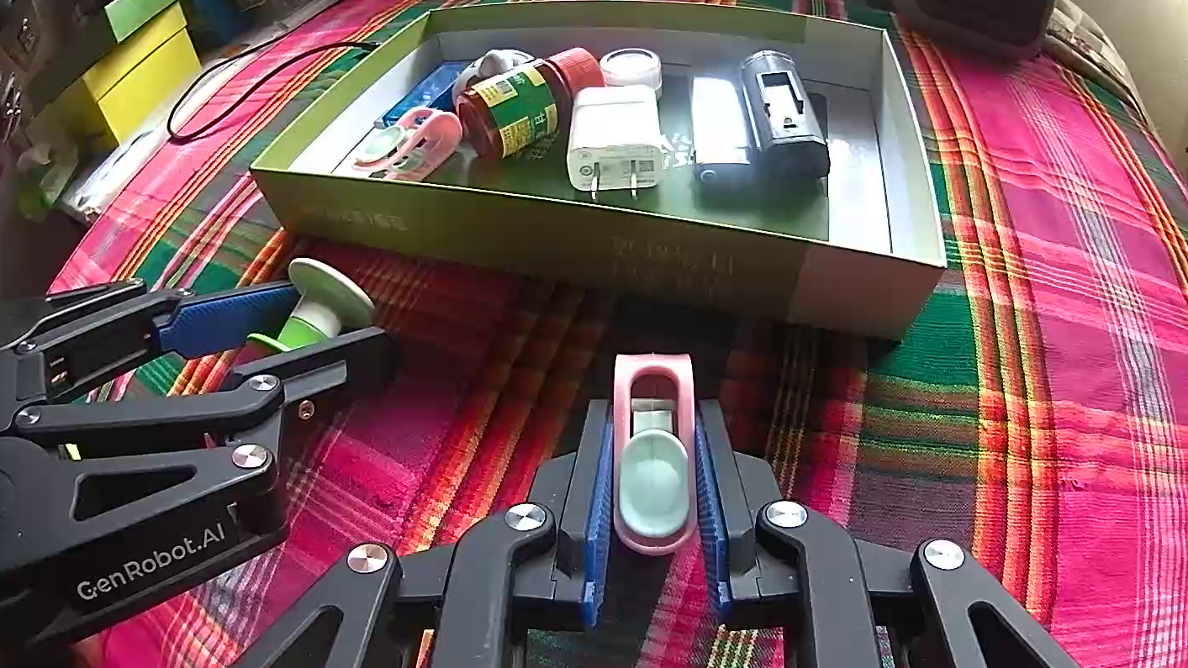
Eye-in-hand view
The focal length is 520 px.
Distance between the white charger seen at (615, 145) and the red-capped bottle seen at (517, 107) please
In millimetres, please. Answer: Roughly 44mm.
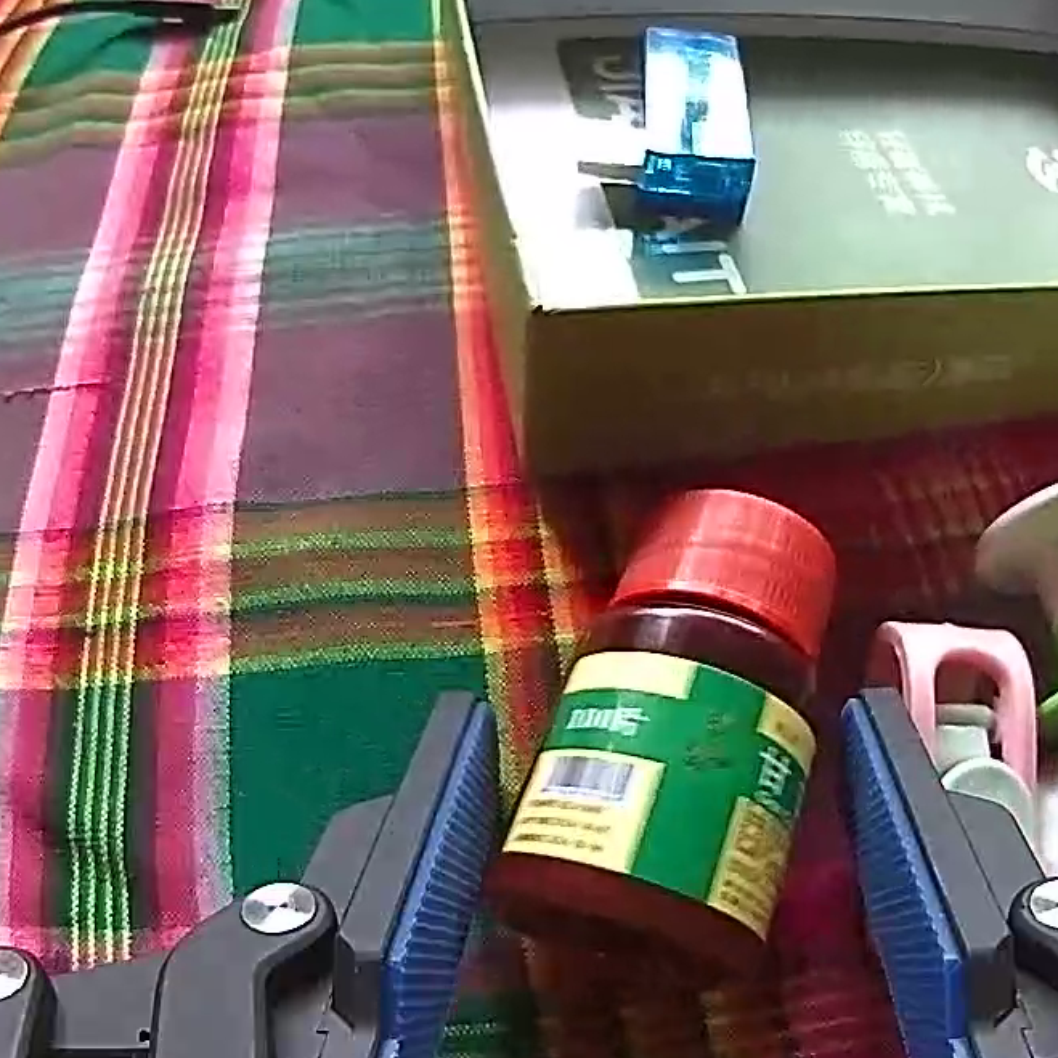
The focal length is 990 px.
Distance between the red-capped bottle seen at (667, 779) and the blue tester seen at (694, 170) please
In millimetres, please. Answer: Roughly 123mm.
